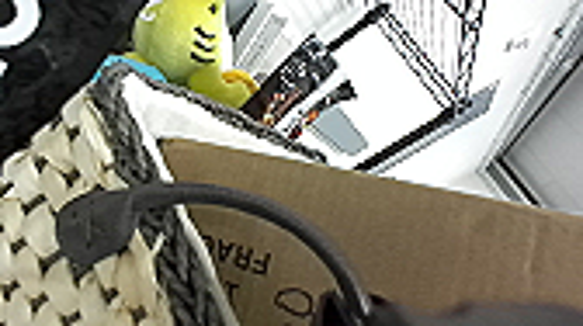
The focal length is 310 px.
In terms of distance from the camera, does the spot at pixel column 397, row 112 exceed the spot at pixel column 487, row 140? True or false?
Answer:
False.
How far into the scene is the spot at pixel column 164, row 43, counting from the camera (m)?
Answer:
0.41
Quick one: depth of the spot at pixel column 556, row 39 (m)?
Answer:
1.45
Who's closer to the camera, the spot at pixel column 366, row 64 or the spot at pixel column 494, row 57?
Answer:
spot at pixel column 366, row 64
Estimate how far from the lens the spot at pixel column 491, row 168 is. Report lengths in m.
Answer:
4.02
